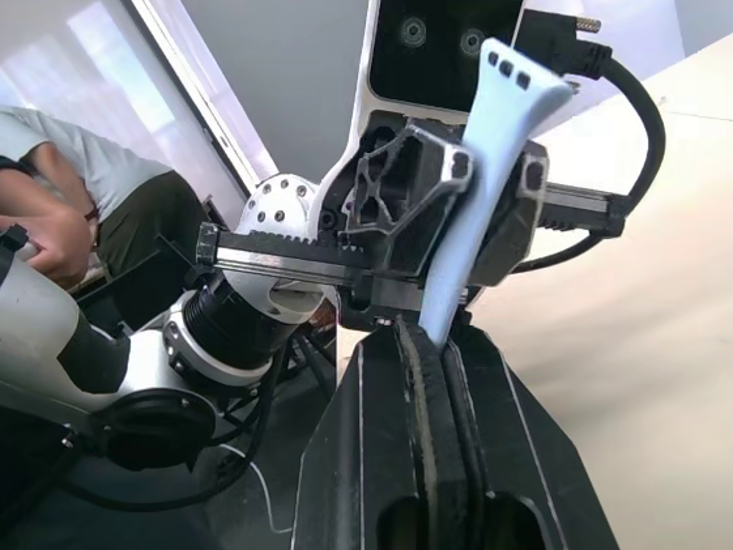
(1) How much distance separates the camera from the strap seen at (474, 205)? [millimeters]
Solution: 78 mm
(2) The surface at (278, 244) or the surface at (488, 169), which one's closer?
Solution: the surface at (488, 169)
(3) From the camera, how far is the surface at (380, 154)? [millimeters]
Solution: 123 mm
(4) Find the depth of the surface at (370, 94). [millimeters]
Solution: 151 mm
